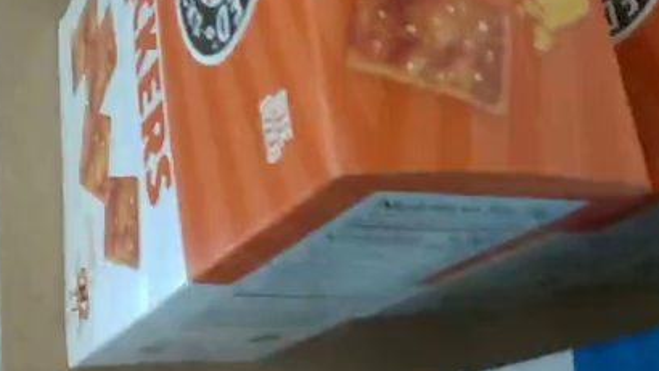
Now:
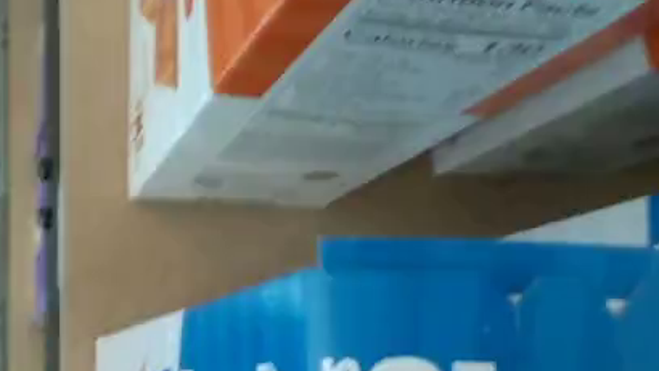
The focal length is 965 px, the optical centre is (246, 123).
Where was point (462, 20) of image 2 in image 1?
[433, 221]
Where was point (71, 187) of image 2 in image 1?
[10, 359]
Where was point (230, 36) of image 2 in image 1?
[213, 233]
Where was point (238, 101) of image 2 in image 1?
[213, 288]
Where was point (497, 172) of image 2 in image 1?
[413, 316]
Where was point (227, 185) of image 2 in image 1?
[172, 350]
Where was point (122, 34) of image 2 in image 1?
[55, 200]
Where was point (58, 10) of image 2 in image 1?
out of view
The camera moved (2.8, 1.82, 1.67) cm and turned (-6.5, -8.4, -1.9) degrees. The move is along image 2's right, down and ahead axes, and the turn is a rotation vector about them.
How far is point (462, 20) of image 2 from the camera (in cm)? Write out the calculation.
In image 1: (433, 221)
Lens distortion: small
With the camera's turn undone = (433, 221) rotated by (6.5, 8.4, 1.9) degrees = (582, 121)
Shift in x = 582 - 462 = 120 px
Pixels from centre = 582 - 246 = 336 px
Depth = (focal length * move right - pixels from centre * move ahead) / shift = (965 * 2.8 - 336 * 1.67) / 120 = (2702 - 561.12) / 120 = 2140.88 / 120 = 17.8 cm
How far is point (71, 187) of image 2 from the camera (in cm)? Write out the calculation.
In image 1: (10, 359)
Lens distortion: small
With the camera's turn undone = (10, 359) rotated by (6.5, 8.4, 1.9) degrees = (154, 236)
Shift in x = 154 - 71 = 83 px
Pixels from centre = 154 - 246 = -92 px
Depth = (focal length * move right - pixels from centre * move ahead) / shift = (965 * 2.8 - (-92) * 1.67) / 83 = (2702 - (-153.64)) / 83 = 2855.64 / 83 = 34.4 cm
